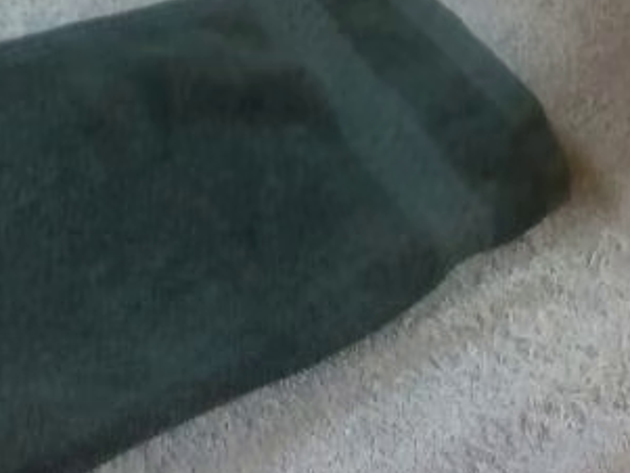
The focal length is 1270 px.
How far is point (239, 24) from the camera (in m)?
0.451
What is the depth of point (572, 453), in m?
0.432
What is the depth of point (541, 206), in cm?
47.5
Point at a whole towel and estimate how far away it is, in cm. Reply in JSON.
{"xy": [101, 243], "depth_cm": 39.3}
